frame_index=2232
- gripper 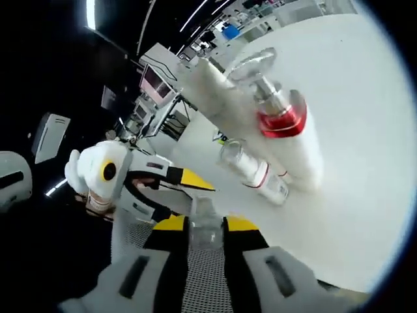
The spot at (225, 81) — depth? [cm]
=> 8.1 cm.
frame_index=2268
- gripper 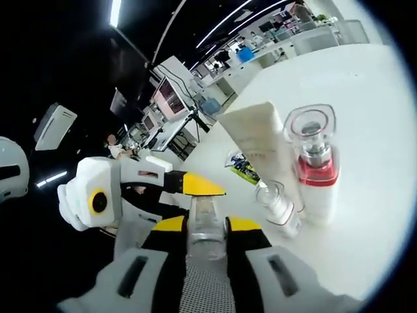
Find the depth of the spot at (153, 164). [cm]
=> 14.2 cm.
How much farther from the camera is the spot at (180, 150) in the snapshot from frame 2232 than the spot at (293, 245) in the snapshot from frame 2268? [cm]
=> 41.9 cm.
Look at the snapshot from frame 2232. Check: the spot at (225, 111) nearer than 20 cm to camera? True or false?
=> True.
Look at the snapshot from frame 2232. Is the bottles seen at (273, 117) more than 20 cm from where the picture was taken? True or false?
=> False.
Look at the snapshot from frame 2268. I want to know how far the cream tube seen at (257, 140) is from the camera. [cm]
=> 10.1 cm.
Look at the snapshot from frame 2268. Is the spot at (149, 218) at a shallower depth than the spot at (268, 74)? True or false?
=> True.
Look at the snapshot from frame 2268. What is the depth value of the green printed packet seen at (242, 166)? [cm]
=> 33.8 cm.
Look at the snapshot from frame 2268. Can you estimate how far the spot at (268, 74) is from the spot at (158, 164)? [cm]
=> 91.7 cm.
